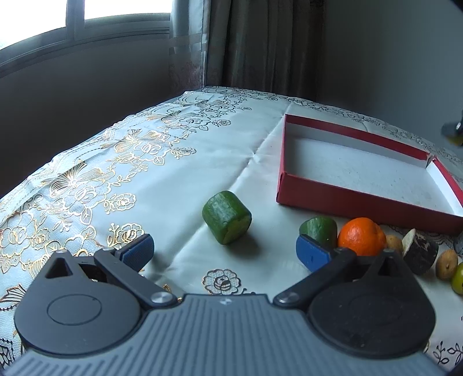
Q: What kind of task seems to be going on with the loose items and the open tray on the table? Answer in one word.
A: Sorting
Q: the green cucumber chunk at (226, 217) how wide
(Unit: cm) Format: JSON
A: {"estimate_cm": 3.2}
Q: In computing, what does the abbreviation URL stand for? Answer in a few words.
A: Uniform Resource Locator
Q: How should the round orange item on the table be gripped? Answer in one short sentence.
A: Grip it gently around its sides so it isn't squashed and doesn't roll away.
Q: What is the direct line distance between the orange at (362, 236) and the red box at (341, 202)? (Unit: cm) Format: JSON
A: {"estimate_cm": 5.3}
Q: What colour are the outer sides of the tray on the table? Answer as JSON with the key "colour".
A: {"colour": "red"}
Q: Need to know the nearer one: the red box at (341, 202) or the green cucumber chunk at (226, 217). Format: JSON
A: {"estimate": "green cucumber chunk"}
